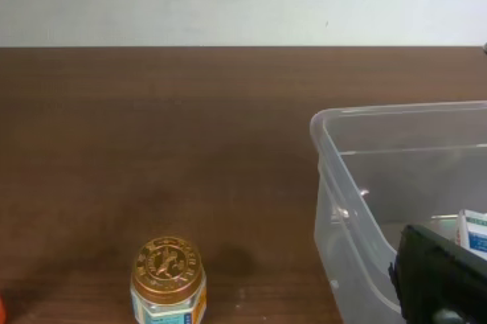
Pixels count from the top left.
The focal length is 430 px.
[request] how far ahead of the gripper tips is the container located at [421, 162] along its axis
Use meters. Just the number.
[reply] 0.192
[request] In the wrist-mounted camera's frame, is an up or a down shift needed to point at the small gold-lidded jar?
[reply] down
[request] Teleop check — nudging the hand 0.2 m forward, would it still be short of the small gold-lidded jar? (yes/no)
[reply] No
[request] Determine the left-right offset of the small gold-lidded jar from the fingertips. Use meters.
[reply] left 0.013
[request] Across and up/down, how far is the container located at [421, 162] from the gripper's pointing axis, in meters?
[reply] right 0.169, then down 0.108
